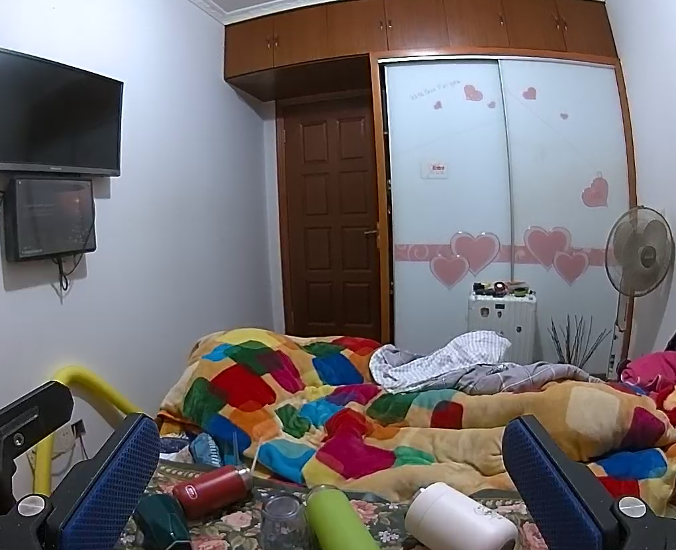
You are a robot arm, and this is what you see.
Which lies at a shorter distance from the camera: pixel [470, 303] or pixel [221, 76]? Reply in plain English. Closer: pixel [470, 303]
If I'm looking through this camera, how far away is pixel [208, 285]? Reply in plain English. Maybe 8 feet.
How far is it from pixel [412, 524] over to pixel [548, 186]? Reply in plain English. That's roughly 7 feet.
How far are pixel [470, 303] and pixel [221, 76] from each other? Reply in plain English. 7 feet
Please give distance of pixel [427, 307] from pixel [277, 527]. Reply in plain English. It comes to 7 feet.
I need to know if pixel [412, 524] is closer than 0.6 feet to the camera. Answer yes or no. no
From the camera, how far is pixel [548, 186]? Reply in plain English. The depth is 7 feet.
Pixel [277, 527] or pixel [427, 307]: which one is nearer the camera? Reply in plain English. Pixel [277, 527], I think.
